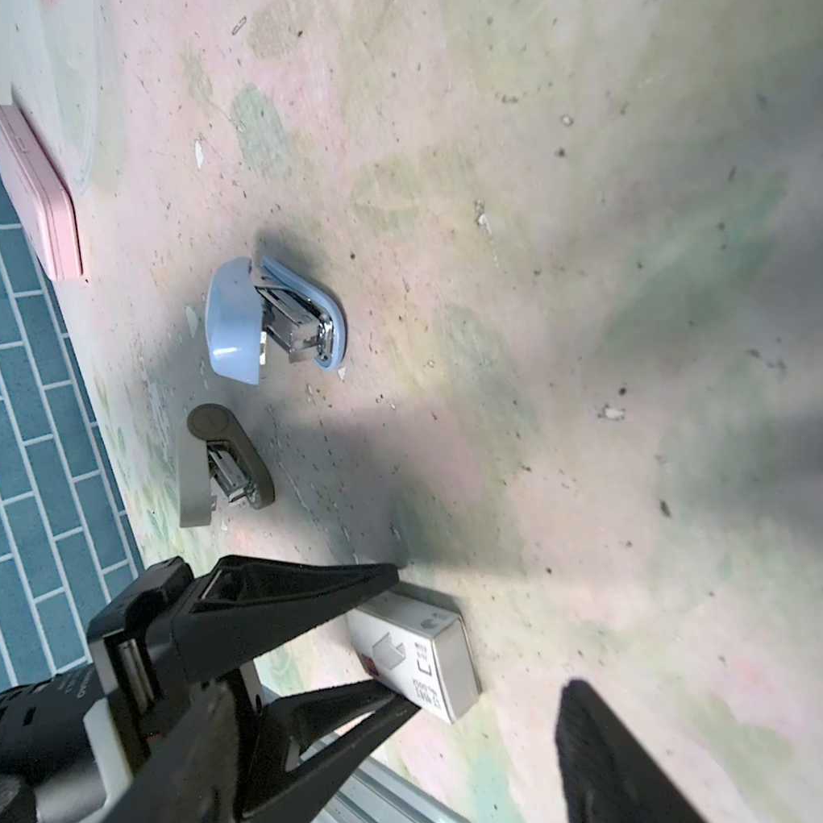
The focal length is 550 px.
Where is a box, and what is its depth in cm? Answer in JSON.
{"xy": [410, 638], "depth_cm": 19.0}
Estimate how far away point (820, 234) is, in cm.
9.0
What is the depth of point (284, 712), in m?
0.213
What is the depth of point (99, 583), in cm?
75.7
